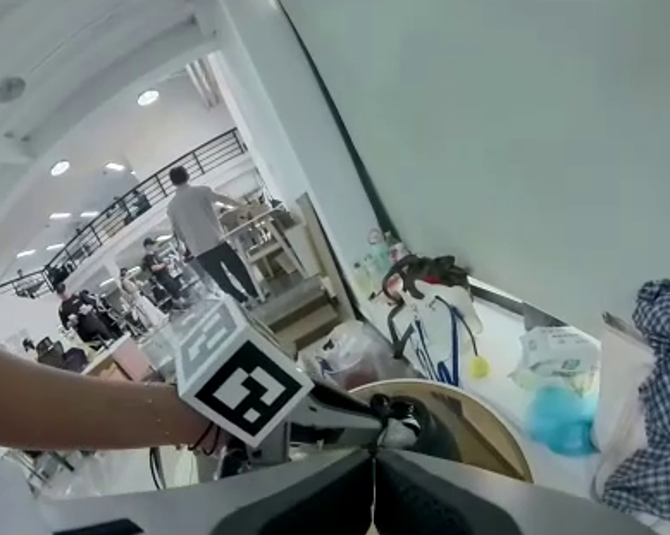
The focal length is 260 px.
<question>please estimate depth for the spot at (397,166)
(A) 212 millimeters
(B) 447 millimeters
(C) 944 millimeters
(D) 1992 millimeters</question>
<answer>(C) 944 millimeters</answer>
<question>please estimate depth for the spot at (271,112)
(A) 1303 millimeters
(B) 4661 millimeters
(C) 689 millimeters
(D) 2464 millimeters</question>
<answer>(A) 1303 millimeters</answer>
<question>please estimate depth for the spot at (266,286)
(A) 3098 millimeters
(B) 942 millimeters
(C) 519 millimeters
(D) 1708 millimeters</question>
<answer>(A) 3098 millimeters</answer>
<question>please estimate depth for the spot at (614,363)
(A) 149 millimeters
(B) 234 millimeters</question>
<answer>(B) 234 millimeters</answer>
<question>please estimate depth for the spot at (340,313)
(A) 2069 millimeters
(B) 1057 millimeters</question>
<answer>(A) 2069 millimeters</answer>
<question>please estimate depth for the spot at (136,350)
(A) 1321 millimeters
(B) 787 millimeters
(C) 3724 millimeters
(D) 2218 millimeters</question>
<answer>(D) 2218 millimeters</answer>
